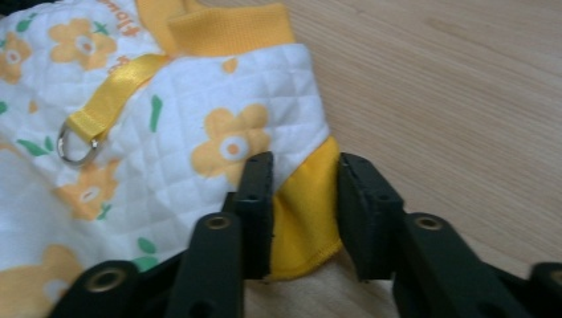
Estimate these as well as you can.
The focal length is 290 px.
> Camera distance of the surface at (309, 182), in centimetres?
About 8.8 centimetres
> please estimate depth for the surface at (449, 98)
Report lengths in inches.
About 5.0 inches
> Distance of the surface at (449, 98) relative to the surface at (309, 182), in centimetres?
About 8.4 centimetres
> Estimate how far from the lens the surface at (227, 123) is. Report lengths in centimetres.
About 8.9 centimetres
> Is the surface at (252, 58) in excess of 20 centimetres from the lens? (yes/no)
No
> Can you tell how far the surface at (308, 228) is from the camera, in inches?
About 3.4 inches
